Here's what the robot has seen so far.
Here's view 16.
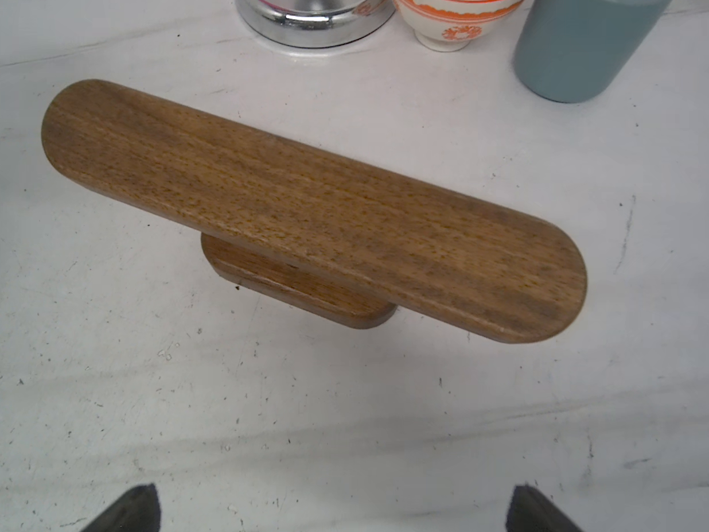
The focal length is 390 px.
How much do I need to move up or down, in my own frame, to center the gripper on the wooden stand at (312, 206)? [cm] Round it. Up: 4 cm.
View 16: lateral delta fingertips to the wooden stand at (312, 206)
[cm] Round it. Left: 1 cm.
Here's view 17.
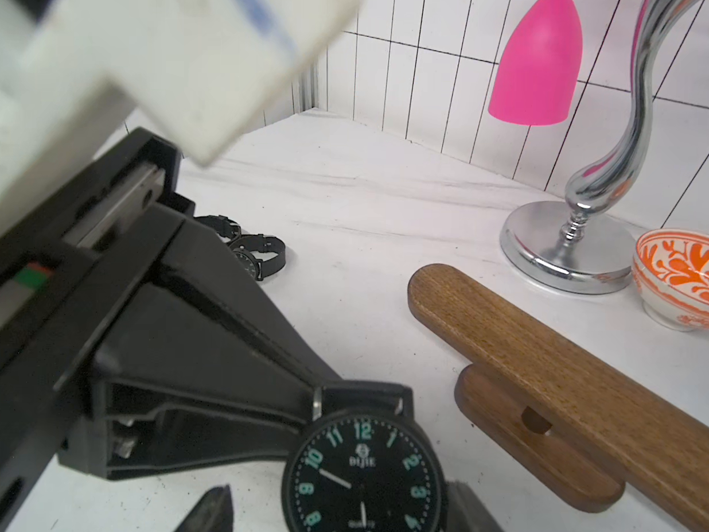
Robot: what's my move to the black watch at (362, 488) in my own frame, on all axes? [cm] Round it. Right: 1 cm, then up: 1 cm, then back: 0 cm.
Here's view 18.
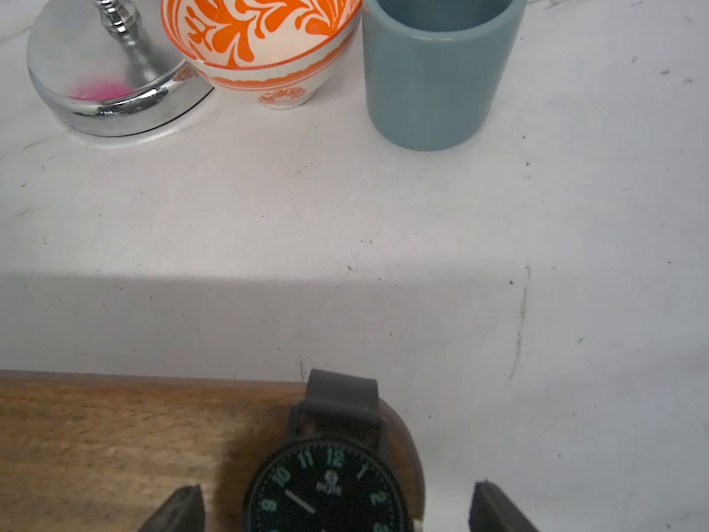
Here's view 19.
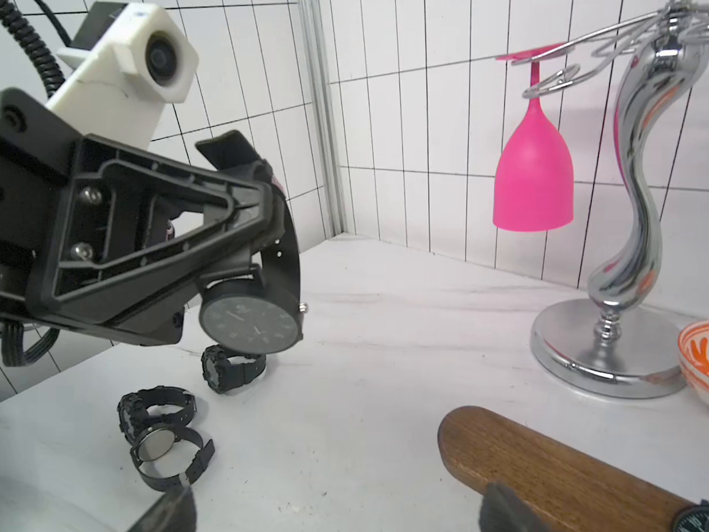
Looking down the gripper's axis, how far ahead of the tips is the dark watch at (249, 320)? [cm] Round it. 7 cm.
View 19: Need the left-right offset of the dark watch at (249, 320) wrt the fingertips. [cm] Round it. Left: 3 cm.
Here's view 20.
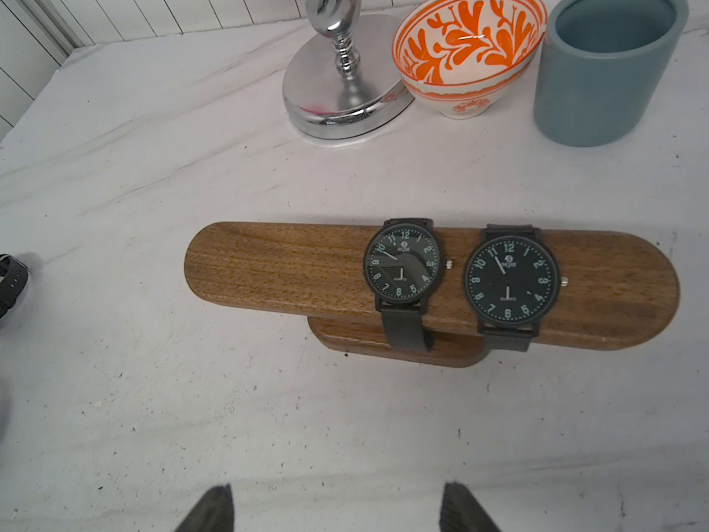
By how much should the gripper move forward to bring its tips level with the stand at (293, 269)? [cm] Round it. 14 cm.
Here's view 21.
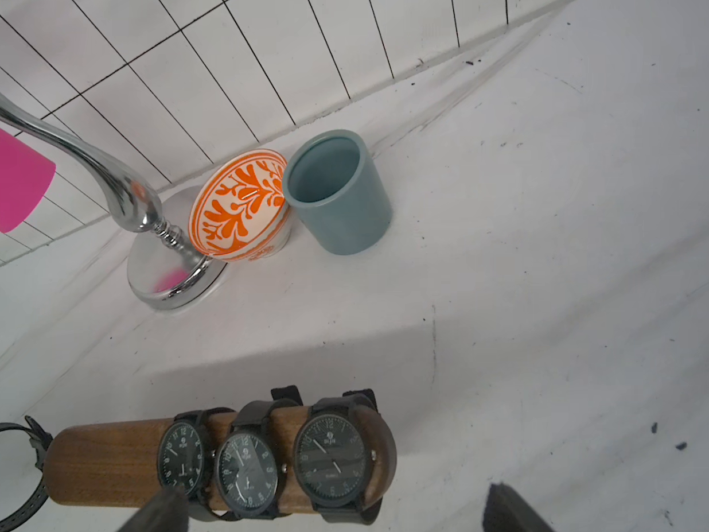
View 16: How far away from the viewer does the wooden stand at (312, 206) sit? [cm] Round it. 17 cm.
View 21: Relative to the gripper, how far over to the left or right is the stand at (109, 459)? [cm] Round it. Left: 15 cm.
